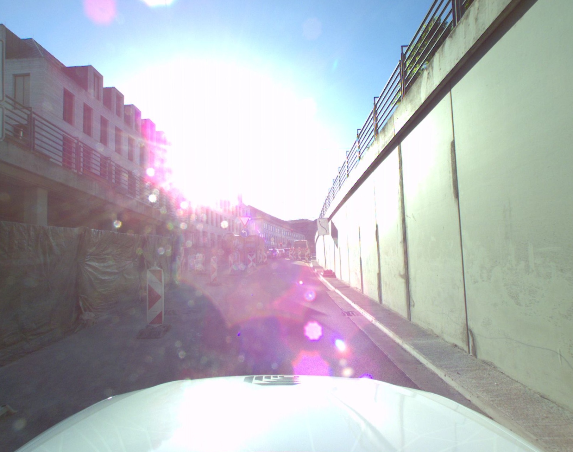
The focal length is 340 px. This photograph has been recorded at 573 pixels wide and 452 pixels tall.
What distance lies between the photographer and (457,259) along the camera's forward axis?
4.77m

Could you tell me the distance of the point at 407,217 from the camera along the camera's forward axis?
6.57 m

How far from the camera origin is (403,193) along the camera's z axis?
6774mm

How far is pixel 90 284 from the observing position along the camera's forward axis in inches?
277

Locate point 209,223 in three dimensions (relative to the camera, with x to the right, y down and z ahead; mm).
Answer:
(-13660, -445, 59689)

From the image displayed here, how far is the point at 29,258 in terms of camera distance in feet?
16.8

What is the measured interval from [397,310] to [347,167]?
673cm

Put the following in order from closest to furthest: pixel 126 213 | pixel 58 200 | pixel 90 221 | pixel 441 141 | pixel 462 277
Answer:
pixel 462 277
pixel 441 141
pixel 58 200
pixel 126 213
pixel 90 221

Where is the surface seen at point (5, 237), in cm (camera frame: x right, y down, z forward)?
(-398, 16, 460)

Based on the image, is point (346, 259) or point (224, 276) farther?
point (224, 276)

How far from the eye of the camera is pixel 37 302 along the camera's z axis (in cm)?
538

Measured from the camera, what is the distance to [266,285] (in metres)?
14.0

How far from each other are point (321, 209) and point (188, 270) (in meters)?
10.1

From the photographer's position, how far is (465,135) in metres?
4.55

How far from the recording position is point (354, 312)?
797 centimetres

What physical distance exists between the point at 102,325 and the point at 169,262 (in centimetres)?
653

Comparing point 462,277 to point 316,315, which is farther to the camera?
point 316,315

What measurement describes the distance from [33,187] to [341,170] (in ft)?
34.2

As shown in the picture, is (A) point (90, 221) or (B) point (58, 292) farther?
(A) point (90, 221)

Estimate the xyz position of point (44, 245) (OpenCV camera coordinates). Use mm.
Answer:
(-4056, 323, 5473)

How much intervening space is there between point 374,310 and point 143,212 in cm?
1099

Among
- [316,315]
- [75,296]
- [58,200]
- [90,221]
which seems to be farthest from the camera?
[90,221]

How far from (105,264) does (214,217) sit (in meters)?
55.4
